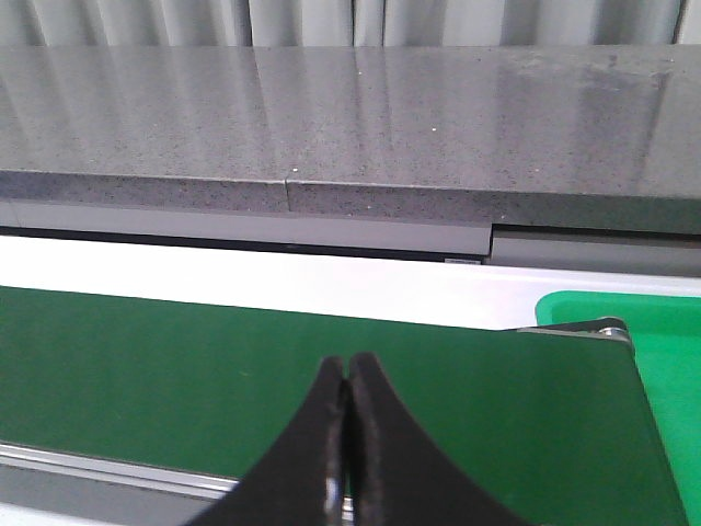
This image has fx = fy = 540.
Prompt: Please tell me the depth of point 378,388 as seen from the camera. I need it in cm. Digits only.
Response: 9.6

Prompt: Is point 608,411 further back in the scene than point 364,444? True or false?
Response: true

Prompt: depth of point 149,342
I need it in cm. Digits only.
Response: 40.9

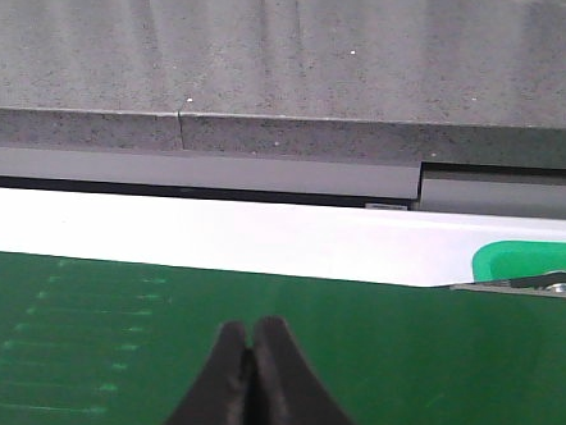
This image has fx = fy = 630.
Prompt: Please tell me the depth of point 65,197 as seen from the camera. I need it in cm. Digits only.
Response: 63.4

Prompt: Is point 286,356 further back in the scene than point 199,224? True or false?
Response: false

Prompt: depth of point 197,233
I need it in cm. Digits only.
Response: 58.2

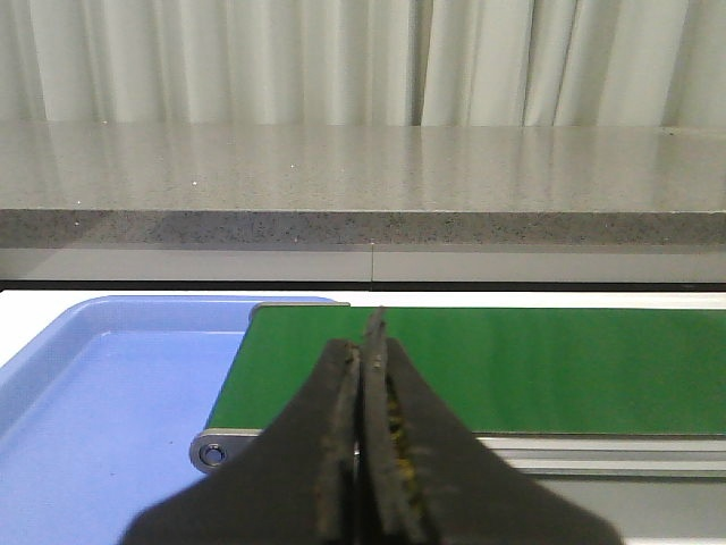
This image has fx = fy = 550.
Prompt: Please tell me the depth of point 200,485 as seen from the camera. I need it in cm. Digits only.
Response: 6.6

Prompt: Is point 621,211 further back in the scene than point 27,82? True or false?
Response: false

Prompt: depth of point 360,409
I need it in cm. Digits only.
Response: 9.8

